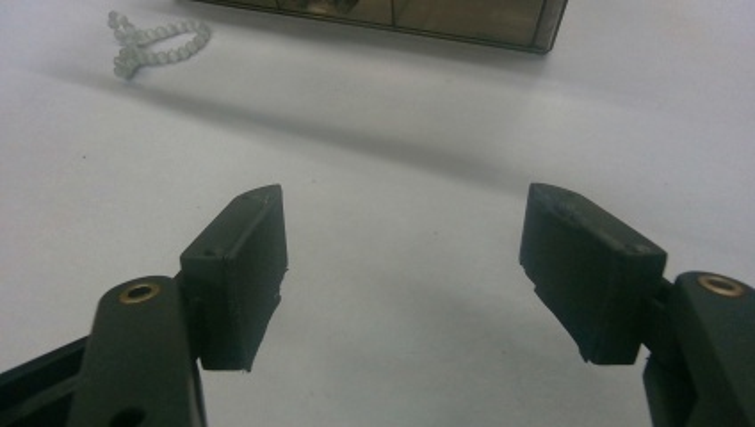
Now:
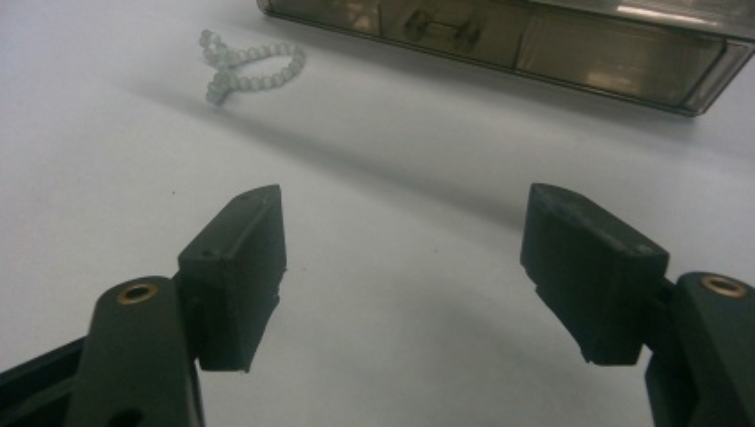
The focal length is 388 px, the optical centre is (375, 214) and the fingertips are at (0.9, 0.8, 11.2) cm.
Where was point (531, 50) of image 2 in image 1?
[404, 8]
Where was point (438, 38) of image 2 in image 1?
[323, 3]
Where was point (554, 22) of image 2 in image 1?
out of view
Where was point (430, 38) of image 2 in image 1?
[315, 3]
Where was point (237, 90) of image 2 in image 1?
[146, 65]
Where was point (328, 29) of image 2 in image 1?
[231, 6]
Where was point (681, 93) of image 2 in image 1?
[530, 33]
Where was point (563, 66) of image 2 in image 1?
[434, 20]
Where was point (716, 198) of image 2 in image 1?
[557, 117]
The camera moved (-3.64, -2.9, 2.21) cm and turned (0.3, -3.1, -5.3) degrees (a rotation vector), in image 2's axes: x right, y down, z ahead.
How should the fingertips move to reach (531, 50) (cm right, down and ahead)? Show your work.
Same point in image 1: (404, 8)
Lens distortion: small
With the camera's turn undone = (404, 8) rotated by (-0.3, 3.1, 5.3) degrees = (444, 14)
Shift in x = 444 − 531 = -87 px
Pixels from centre = 444 − 375 = 69 px
Depth = (focal length × move right − pixels from centre × move ahead) ÷ shift = (388 × (-3.64) − 69 × 2.21) ÷ (-87) = (-1412.32 − 152.49) ÷ (-87) = -1564.81 ÷ (-87) = 18.0 cm
Right of the camera = (x − centre x) × depth ÷ focal length = (531 − 375) × 18.0 ÷ 388 = 7.2 cm
Down from the camera = (y − centre y) × depth ÷ focal length = (50 − 214) × 18.0 ÷ 388 = -7.6 cm
Offset = (right, down, depth) − fingertips = (7.2, -7.6, 18.0) − (0.9, 0.8, 11.2) = (6.3, -8.4, 6.8) cm
Would the fingertips close on that exact spot? no
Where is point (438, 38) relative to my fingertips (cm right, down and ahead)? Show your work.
Same point in image 1: (323, 3)
Lens distortion: small
With the camera's turn undone = (323, 3) rotated by (-0.3, 3.1, 5.3) degrees = (364, 4)
Shift in x = 364 − 438 = -74 px
Pixels from centre = 364 − 375 = -11 px
Depth = (focal length × move right − pixels from centre × move ahead) ÷ shift = (388 × (-3.64) − (-11) × 2.21) ÷ (-74) = (-1412.32 − (-24.31)) ÷ (-74) = -1388.01 ÷ (-74) = 18.8 cm
Right of the camera = (x − centre x) × depth ÷ focal length = (438 − 375) × 18.8 ÷ 388 = 3.1 cm
Down from the camera = (y − centre y) × depth ÷ focal length = (38 − 214) × 18.8 ÷ 388 = -8.5 cm
Offset = (right, down, depth) − fingertips = (3.1, -8.5, 18.8) − (0.9, 0.8, 11.2) = (2.2, -9.3, 7.6) cm
Would the fingertips close on that exact spot? no
